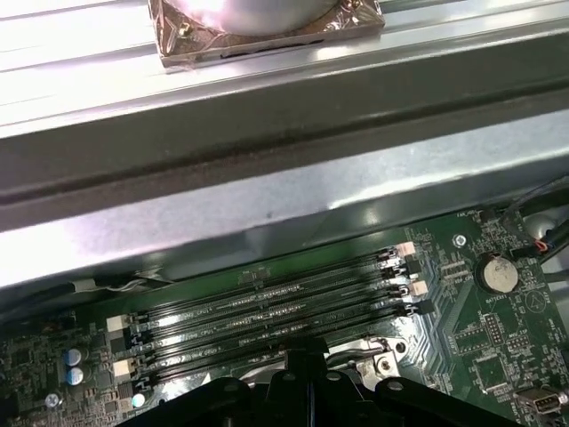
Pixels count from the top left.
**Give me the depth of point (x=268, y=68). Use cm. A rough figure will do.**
~24 cm

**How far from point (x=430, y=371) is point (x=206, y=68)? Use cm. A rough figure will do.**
~24 cm

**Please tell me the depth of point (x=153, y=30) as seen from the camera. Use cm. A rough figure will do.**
~24 cm

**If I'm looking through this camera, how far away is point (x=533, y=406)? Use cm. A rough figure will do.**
~18 cm

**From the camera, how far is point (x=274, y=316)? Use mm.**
~190 mm

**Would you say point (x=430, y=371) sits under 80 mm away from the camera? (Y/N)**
N

